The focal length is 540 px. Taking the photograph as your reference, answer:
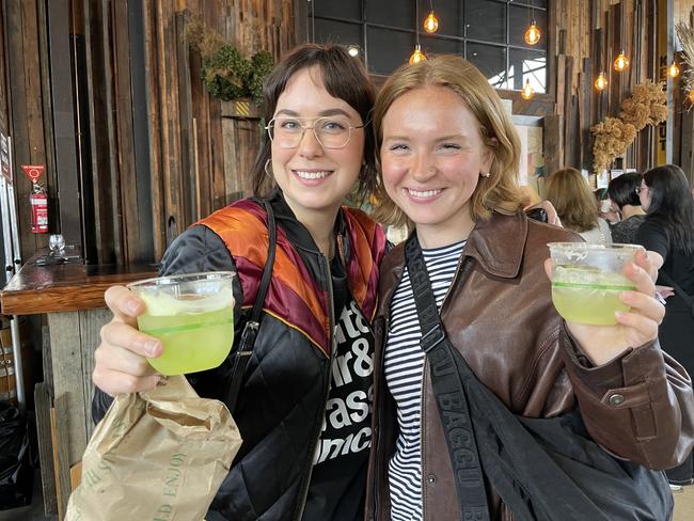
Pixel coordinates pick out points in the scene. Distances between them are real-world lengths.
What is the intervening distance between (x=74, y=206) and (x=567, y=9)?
8385mm

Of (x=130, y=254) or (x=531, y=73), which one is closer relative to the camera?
(x=130, y=254)

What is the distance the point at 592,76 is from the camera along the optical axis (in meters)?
9.35

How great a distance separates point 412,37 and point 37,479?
709 cm

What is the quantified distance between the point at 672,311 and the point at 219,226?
10.7 ft

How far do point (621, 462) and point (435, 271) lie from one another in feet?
2.02

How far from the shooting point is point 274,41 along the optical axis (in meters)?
6.71

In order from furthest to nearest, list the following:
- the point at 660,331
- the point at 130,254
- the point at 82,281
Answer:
the point at 130,254 → the point at 660,331 → the point at 82,281

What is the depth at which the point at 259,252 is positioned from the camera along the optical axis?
134cm

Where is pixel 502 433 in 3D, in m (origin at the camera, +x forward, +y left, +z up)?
(1.15, -0.33, -0.37)

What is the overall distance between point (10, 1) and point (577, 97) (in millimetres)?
8199

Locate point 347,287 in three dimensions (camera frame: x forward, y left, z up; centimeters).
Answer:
(159, 0, -8)

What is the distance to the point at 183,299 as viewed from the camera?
95 centimetres

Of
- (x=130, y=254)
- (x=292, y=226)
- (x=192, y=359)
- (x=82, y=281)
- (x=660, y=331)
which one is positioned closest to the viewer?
(x=192, y=359)

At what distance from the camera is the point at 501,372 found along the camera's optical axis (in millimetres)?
1223

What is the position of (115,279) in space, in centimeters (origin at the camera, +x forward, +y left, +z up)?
(272, 116, -9)

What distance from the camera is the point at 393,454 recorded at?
147 centimetres

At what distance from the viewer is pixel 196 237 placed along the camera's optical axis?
1305 millimetres

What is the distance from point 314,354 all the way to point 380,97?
0.76m

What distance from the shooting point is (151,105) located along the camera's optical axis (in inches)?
206

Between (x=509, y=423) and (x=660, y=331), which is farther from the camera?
(x=660, y=331)

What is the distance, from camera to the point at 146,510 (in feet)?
3.03

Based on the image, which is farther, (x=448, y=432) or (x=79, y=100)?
(x=79, y=100)
